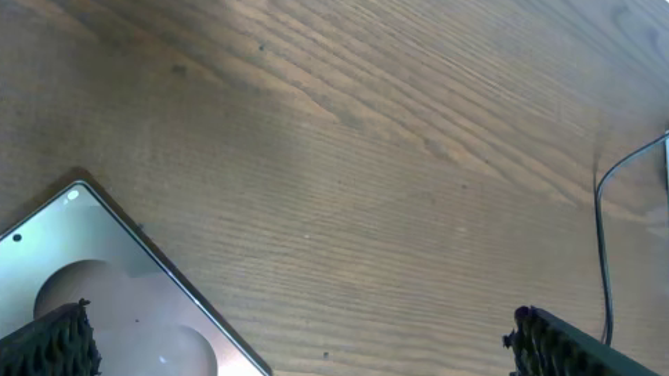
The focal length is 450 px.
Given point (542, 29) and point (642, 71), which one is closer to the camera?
point (542, 29)

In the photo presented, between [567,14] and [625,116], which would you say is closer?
[567,14]

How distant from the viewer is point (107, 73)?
241 mm

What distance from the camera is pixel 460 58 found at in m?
0.402

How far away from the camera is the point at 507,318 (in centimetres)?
39.1

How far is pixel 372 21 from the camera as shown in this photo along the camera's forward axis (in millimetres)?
351

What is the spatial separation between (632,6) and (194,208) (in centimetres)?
64.1

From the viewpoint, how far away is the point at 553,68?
0.479 meters

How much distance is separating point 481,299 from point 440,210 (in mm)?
83

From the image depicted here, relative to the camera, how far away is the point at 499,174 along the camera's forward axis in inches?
16.10

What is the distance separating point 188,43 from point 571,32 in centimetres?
43.9

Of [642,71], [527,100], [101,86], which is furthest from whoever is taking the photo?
[642,71]

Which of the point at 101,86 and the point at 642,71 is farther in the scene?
the point at 642,71

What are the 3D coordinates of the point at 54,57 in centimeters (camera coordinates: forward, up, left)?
(22.8, 6.9, 14.8)

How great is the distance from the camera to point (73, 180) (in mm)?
227

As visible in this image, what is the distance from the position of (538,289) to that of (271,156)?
283 mm

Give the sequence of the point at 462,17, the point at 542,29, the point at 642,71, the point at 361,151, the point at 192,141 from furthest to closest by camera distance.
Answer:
the point at 642,71 → the point at 542,29 → the point at 462,17 → the point at 361,151 → the point at 192,141

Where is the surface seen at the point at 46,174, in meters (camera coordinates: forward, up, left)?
(0.220, 0.007, 0.146)

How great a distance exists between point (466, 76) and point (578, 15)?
0.751 feet

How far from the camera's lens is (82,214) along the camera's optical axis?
217mm

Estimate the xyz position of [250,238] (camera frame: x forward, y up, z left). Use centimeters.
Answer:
(27.5, -3.1, 5.2)

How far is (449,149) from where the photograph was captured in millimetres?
379

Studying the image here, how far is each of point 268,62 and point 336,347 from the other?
194 mm
